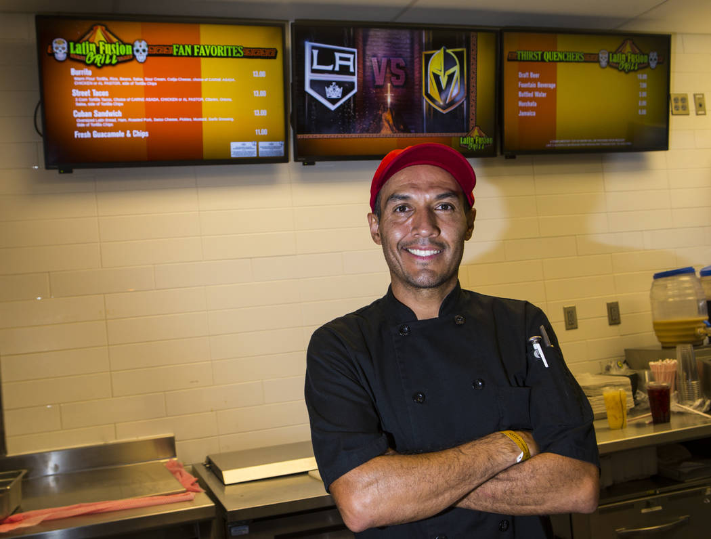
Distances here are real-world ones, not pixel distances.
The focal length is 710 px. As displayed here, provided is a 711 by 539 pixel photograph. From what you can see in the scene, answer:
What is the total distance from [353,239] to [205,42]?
3.42 ft

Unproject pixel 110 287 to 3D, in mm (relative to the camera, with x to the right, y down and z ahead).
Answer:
(-998, 73, 2881)

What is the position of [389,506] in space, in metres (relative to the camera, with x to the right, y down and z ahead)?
(0.07, 0.47, 1.41)

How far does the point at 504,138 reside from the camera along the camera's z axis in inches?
129

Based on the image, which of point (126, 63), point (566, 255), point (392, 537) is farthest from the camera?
point (566, 255)

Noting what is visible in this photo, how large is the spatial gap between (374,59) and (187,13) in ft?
2.65

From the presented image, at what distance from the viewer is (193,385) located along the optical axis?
295 cm

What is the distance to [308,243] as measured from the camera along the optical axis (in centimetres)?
314

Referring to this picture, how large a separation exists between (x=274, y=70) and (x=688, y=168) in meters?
2.27

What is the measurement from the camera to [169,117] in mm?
2838

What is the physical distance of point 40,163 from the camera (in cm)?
283

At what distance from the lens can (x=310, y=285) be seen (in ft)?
10.3

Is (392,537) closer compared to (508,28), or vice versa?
(392,537)

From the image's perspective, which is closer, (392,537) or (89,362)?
(392,537)

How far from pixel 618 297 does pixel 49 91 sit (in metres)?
2.78

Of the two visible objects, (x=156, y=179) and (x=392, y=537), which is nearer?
(x=392, y=537)

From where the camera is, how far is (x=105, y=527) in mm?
2197

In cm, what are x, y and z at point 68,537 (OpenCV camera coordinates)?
(-89, 83, 218)

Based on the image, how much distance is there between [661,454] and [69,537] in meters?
2.25

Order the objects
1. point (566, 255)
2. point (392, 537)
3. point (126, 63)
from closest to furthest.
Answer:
1. point (392, 537)
2. point (126, 63)
3. point (566, 255)

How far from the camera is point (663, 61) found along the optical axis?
11.3ft

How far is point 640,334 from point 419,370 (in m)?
2.37

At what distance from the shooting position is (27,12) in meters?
2.81
